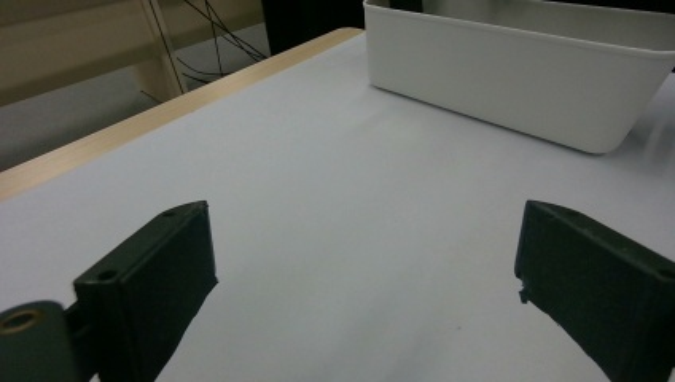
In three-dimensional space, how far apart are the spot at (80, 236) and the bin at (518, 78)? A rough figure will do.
0.39 m
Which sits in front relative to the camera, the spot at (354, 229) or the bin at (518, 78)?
the spot at (354, 229)
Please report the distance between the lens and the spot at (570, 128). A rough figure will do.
0.31 m
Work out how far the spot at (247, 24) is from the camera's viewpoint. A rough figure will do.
1.62 m
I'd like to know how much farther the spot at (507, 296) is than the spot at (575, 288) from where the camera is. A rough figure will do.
0.13 m
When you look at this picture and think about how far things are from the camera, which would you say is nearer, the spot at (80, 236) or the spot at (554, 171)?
the spot at (80, 236)
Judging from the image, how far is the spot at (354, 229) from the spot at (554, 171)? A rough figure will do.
0.19 m
